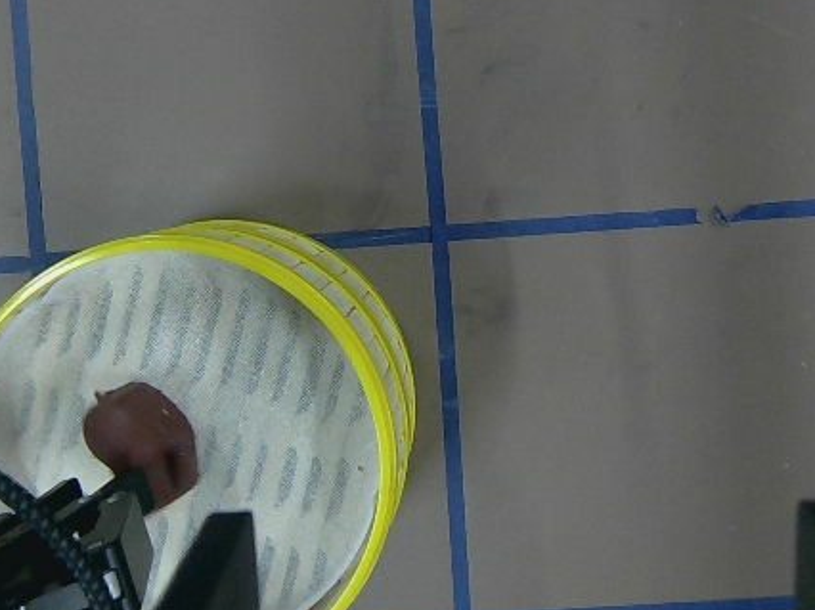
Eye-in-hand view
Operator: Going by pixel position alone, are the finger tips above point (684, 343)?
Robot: No
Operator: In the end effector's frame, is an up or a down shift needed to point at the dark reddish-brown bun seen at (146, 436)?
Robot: Down
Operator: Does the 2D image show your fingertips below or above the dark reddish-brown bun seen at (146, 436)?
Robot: Below
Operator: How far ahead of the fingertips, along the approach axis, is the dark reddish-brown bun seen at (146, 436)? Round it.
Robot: Around 25 centimeters
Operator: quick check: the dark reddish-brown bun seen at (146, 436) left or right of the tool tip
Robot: Left
